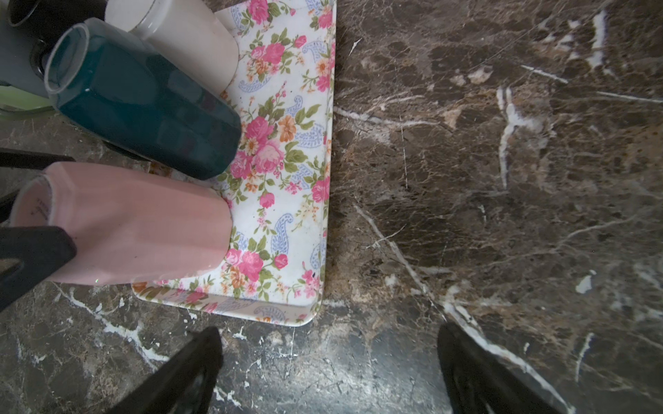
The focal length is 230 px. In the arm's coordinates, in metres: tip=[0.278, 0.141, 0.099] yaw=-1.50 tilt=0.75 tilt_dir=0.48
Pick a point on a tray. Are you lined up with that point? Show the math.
Tray: at (266, 283)
Where the gripper would land if it went straight down: (369, 299)
Error right in the image ~ -0.091 m
Error up in the image ~ 0.008 m
Image right, in the arm's axes = (cos(yaw), sin(yaw)) = (cos(-1.50), sin(-1.50)) = (0.071, -0.997)
Image up, in the arm's axes = (-sin(yaw), cos(yaw)) = (0.997, 0.071)
Move = error right * image right + error up * image up = -0.091 * (0.071, -0.997) + 0.008 * (0.997, 0.071) = (0.002, 0.091) m
Goal = tip + move = (0.278, 0.141) + (0.002, 0.091) = (0.280, 0.232) m
Length of the move = sqrt(0.002**2 + 0.091**2) = 0.091 m
Lined up (within 0.02 m)? 0.091 >= 0.02, so no
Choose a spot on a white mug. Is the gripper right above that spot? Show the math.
White mug: at (178, 26)
Where the gripper would land if it went straight down: (369, 299)
Error right in the image ~ -0.142 m
Error up in the image ~ 0.210 m
Image right, in the arm's axes = (cos(yaw), sin(yaw)) = (cos(-1.50), sin(-1.50)) = (0.071, -0.997)
Image up, in the arm's axes = (-sin(yaw), cos(yaw)) = (0.997, 0.071)
Move = error right * image right + error up * image up = -0.142 * (0.071, -0.997) + 0.210 * (0.997, 0.071) = (0.199, 0.156) m
Goal = tip + move = (0.278, 0.141) + (0.199, 0.156) = (0.477, 0.297) m
Length of the move = sqrt(0.199**2 + 0.156**2) = 0.253 m
Lined up (within 0.02 m)? 0.253 >= 0.02, so no
